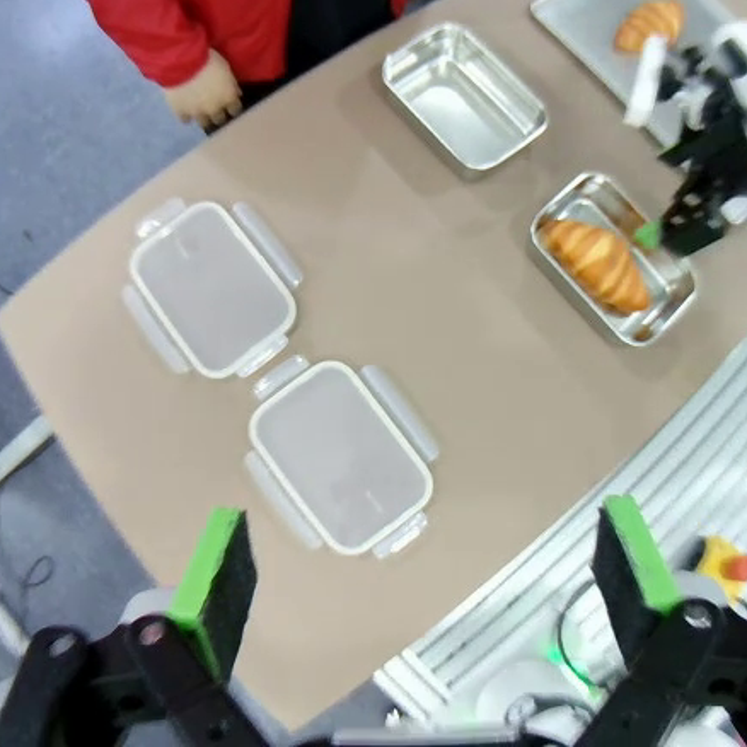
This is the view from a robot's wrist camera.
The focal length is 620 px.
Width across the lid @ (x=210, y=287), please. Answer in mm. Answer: 132 mm wide.
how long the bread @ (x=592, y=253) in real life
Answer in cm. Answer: I'd put the bread @ (x=592, y=253) at 13.7 cm.
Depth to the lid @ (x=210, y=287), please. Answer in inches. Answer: About 25.5 in from the camera.
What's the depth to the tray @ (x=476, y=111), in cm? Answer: It's roughly 72.1 cm from the lens.
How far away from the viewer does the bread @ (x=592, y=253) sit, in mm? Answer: 654 mm, roughly.
